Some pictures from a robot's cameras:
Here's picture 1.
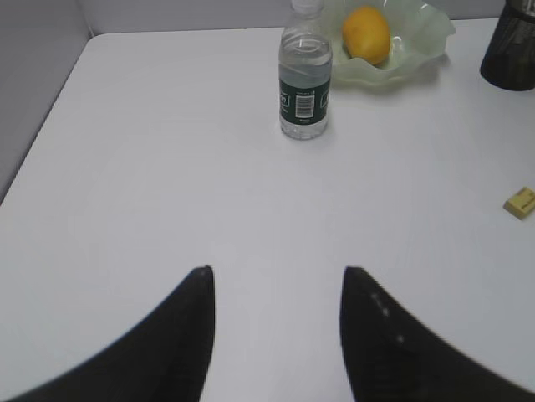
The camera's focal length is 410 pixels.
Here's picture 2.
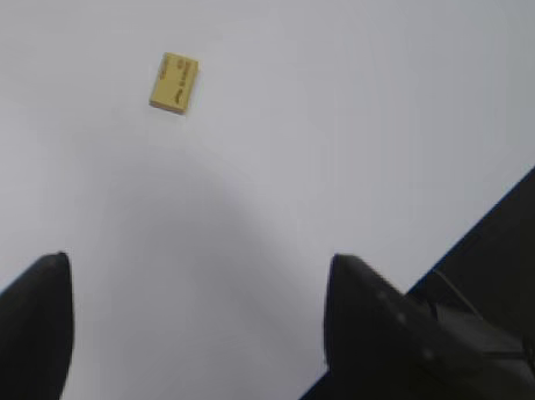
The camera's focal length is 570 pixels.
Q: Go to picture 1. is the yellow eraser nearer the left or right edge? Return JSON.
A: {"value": "right"}
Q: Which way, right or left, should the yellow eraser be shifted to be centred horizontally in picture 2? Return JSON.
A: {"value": "right"}
